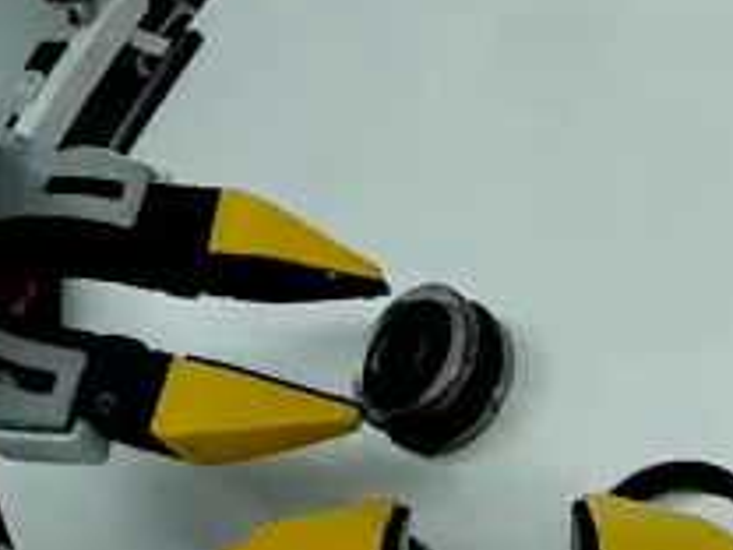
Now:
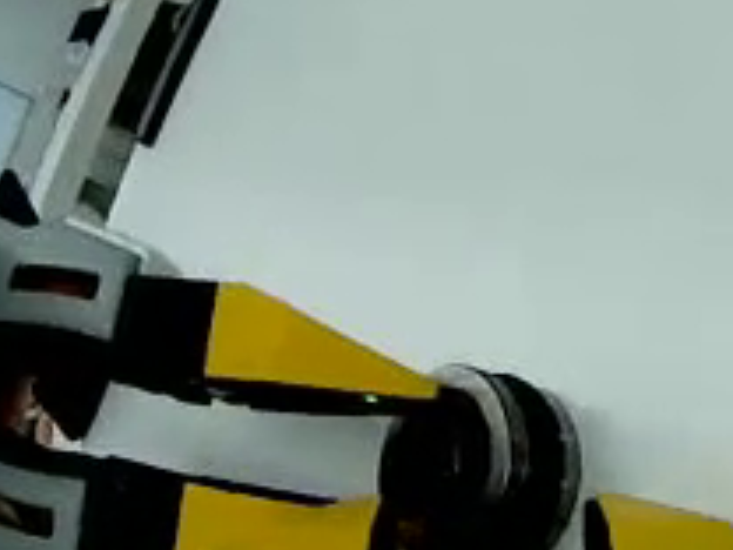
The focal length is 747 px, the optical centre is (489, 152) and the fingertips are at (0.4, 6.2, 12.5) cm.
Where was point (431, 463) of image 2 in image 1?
[401, 359]
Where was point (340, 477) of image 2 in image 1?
[307, 365]
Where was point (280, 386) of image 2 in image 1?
[265, 260]
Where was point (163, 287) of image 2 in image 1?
[176, 192]
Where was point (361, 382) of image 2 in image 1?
[327, 261]
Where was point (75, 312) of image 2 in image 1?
[103, 208]
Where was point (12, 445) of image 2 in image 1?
[23, 324]
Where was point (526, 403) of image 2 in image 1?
[483, 323]
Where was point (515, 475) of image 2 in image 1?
[460, 375]
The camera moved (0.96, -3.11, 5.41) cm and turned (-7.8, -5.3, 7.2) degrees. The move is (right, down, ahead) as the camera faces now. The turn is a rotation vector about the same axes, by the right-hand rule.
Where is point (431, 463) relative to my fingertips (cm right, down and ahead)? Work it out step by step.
Same point in image 1: (401, 359)
Lens distortion: noticeable, but triangulation still works here
Without the rotation = (401, 359) rotated by (7.8, 5.3, -7.2) degrees = (491, 257)
Shift in y = 257 − 463 = -206 px
Pixels from centre = 257 − 152 = 105 px
Depth = (focal length × move down − pixels from centre × move ahead) / shift = (747 × (-3.11) − 105 × 5.41) / (-206) = (-2323.17 − 568.05) / (-206) = -2891.22 / (-206) = 14.0 cm
Right of the camera ≈ -1.1 cm
Down from the camera ≈ 6.2 cm
From the fingertips = (right, down, depth) − fingertips = (-1.1, 6.2, 14.0) − (0.4, 6.2, 12.5) = (-1.5, 0.0, 1.5) cm
Between the fingers? maybe
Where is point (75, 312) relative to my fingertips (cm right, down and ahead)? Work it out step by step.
Same point in image 1: (103, 208)
Lens distortion: noticeable, but triangulation still works here
Without the rotation = (103, 208) rotated by (7.8, 5.3, -7.2) degrees = (192, 148)
Shift in y = 148 − 312 = -164 px
Pixels from centre = 148 − 152 = -4 px
Depth = (focal length × move down − pixels from centre × move ahead) / shift = (747 × (-3.11) − (-4) × 5.41) / (-164) = (-2323.17 − (-21.64)) / (-164) = -2301.53 / (-164) = 14.0 cm
Right of the camera ≈ -8.9 cm
Down from the camera ≈ 3.4 cm
From the fingertips = (right, down, depth) − fingertips = (-8.9, 3.4, 14.0) − (0.4, 6.2, 12.5) = (-9.3, -2.8, 1.5) cm
Between the fingers? no
